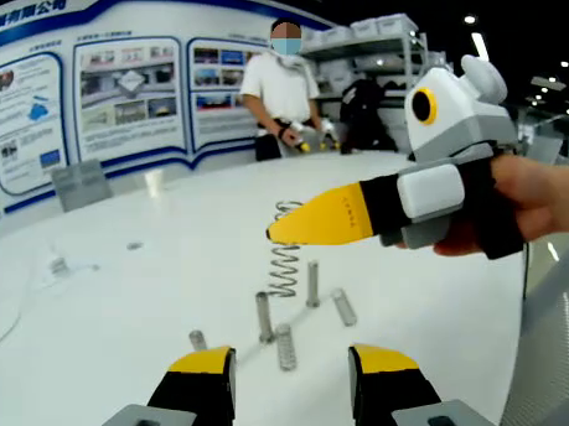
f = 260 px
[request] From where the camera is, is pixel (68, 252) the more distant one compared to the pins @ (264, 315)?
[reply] yep
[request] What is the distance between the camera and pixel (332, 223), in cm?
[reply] 11.8 centimeters
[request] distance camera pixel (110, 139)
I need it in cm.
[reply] 170.7 centimeters
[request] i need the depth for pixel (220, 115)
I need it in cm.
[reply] 235.7 centimeters
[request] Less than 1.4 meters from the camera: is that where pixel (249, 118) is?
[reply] nope
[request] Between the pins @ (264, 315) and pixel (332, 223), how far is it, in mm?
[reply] 145 millimeters
